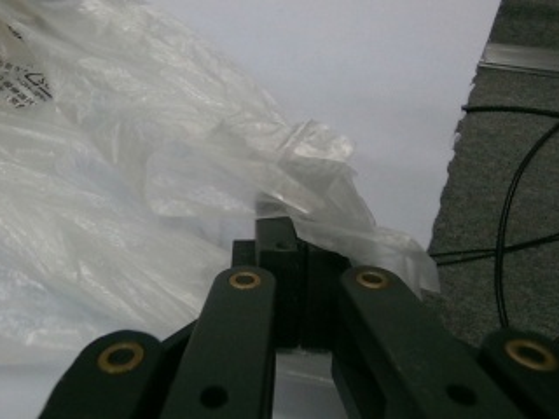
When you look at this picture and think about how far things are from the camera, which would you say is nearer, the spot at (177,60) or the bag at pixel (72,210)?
the bag at pixel (72,210)

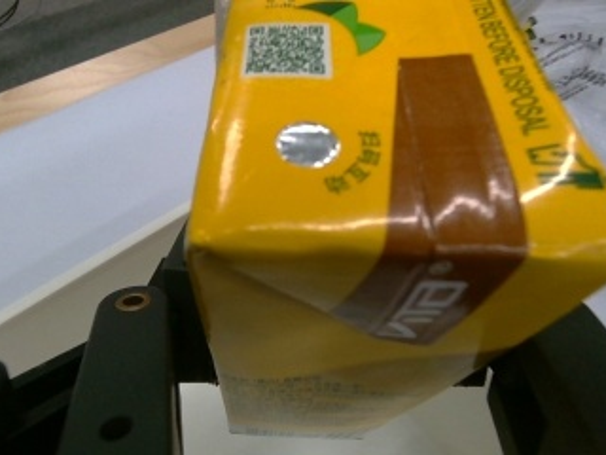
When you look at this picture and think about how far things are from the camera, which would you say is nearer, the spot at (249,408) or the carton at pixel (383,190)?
the carton at pixel (383,190)

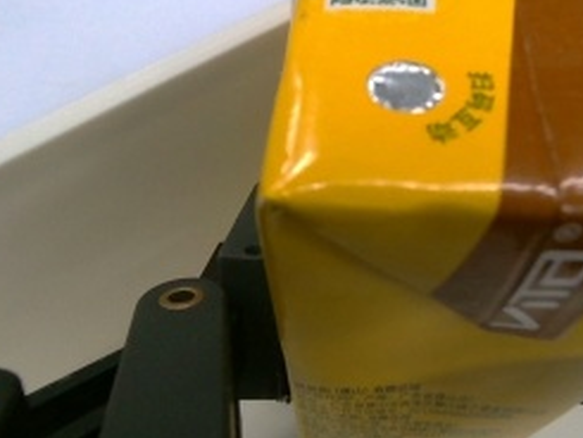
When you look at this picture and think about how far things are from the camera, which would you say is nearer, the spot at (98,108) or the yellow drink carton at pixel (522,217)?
the yellow drink carton at pixel (522,217)

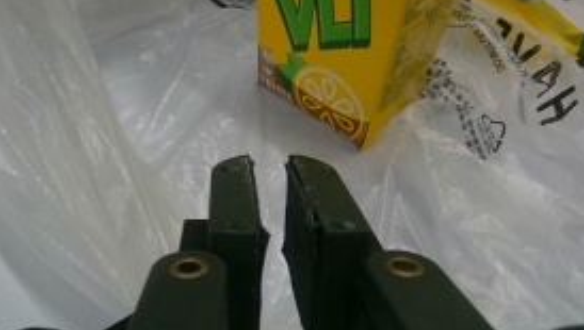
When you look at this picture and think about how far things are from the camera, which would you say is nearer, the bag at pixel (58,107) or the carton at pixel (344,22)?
the carton

